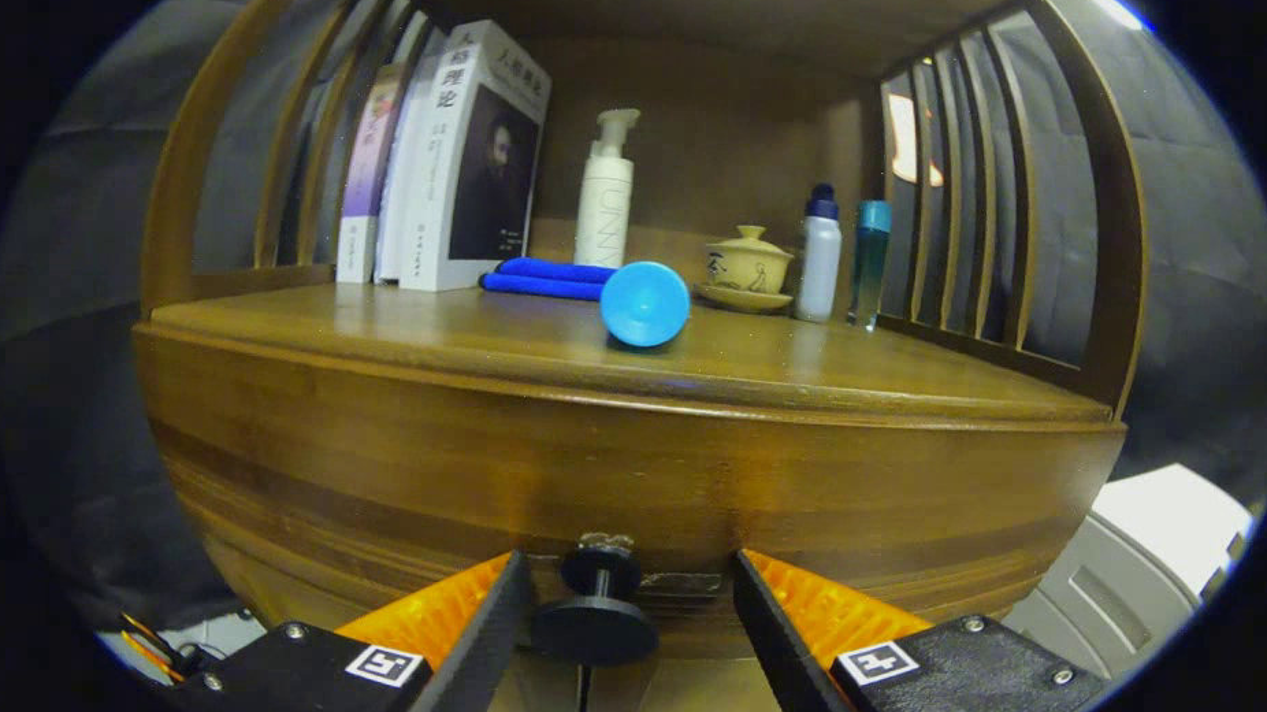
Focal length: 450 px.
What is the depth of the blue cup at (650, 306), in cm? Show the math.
Physical size ≈ 3.1 cm
Edges: (599, 306), (690, 306)
Apparent size = 690 - 599 = 91 px
Distance from the camera = focal length · physical size / apparent size = 450 · 3.1 / 91 = 15.3 cm
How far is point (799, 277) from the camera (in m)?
0.36
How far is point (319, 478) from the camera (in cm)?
13.5
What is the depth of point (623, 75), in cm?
40.5
